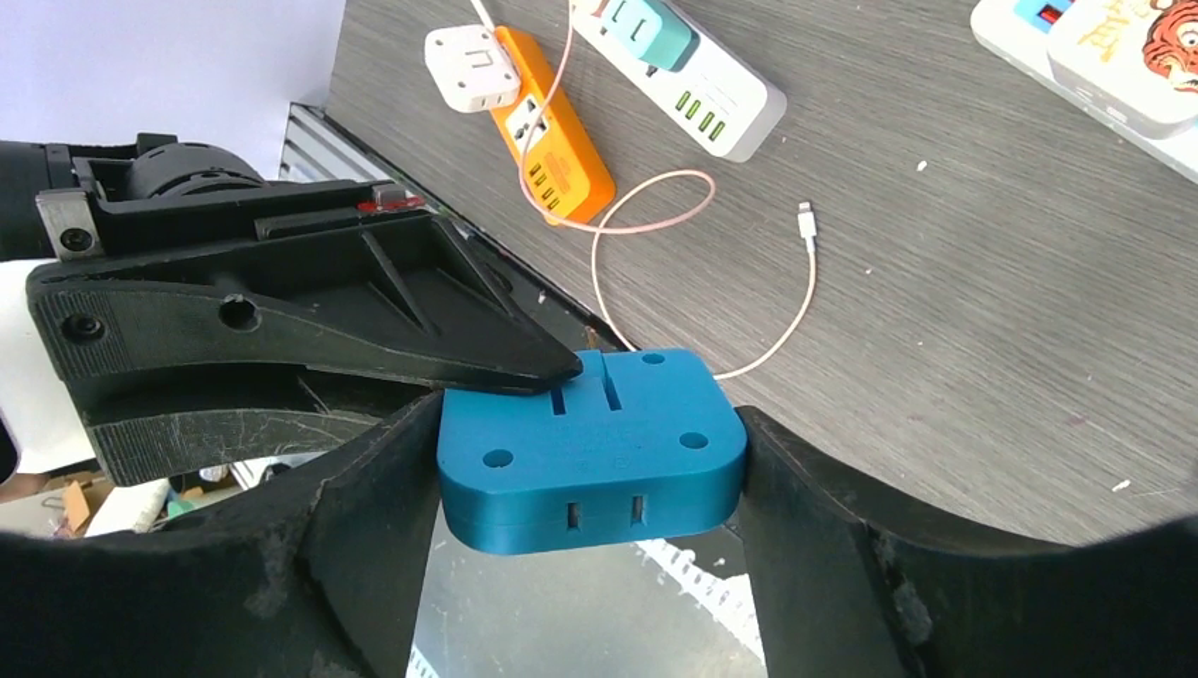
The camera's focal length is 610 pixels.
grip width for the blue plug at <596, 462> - 2.5 in
